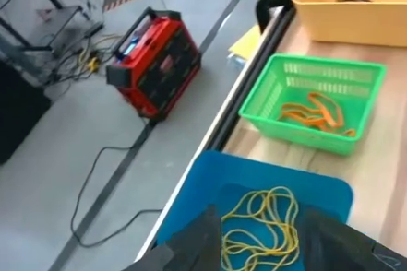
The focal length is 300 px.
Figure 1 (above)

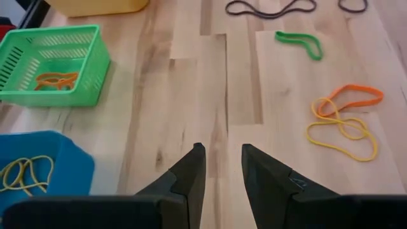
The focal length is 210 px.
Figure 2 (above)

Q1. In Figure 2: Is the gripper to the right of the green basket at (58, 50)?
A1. yep

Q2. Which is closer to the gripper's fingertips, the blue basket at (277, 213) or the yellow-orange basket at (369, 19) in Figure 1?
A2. the blue basket

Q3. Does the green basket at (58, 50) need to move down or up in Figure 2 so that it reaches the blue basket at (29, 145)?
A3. down

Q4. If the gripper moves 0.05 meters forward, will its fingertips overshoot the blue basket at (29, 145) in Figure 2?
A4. nope

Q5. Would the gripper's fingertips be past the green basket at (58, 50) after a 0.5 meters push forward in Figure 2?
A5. yep

